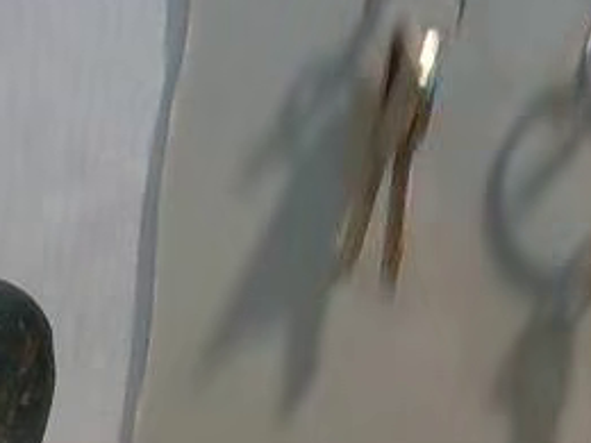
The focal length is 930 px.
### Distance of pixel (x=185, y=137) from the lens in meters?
0.206 m

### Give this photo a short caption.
Shiny pronged object and blurry shadows

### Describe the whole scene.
A shiny, brownish object with narrow prongs is seen against a pale surface, with soft grey shadows beside it. A loop-shaped form is at the right, and a dark rounded shape pokes in at the lower left. The picture is blurry, so it's hard to say exactly what the objects are.

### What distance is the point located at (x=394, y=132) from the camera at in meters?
0.209 m

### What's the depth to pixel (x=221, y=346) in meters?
0.216 m

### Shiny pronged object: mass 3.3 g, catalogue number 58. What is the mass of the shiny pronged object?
3.3 g

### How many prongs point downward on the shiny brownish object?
It has two prongs pointing downward.

